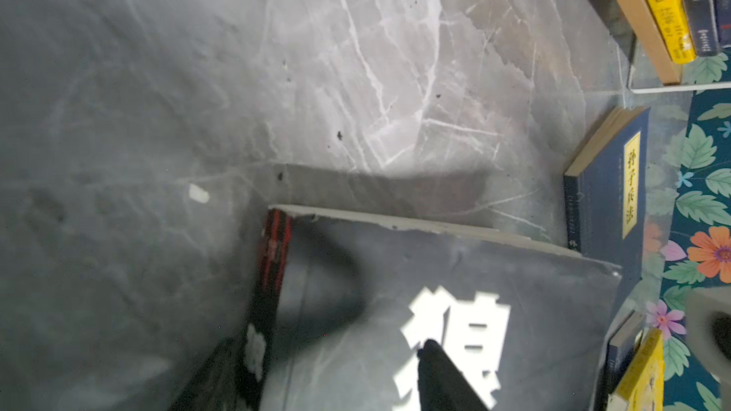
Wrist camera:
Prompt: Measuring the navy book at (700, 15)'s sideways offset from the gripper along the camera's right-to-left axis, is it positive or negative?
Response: Negative

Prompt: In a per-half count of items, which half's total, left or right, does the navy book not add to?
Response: Left

